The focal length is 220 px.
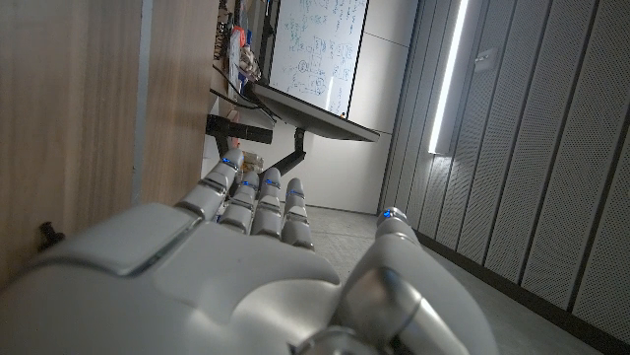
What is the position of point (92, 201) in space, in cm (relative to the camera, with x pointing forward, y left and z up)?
(17.9, 18.0, -1.4)

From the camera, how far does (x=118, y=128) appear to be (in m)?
0.200

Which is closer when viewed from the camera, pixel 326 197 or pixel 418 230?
pixel 418 230

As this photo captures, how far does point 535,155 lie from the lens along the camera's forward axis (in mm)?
1192

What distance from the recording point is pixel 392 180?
2393 millimetres

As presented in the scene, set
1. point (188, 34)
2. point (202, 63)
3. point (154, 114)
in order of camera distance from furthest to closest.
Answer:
point (202, 63), point (188, 34), point (154, 114)

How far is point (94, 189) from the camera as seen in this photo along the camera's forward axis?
0.592 ft

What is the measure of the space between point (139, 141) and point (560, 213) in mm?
1640

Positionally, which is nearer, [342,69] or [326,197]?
[342,69]

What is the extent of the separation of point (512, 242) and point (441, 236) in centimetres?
48.4

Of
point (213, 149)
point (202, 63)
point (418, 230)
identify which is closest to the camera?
point (202, 63)

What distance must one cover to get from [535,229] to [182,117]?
1638 millimetres

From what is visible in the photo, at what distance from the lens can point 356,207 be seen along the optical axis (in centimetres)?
255.3

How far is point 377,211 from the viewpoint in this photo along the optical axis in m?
2.581

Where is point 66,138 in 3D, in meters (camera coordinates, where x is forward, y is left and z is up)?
(0.148, 0.166, 0.028)

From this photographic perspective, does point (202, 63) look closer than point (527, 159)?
Yes

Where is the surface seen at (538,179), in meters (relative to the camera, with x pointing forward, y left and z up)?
(1.164, -1.217, 0.014)

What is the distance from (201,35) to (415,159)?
2.073 metres

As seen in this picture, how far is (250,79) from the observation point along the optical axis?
1.543 m

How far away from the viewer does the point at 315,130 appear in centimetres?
67.5

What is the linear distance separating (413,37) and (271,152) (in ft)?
6.199

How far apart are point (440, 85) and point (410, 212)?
1074 mm

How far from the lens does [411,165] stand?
2113 mm
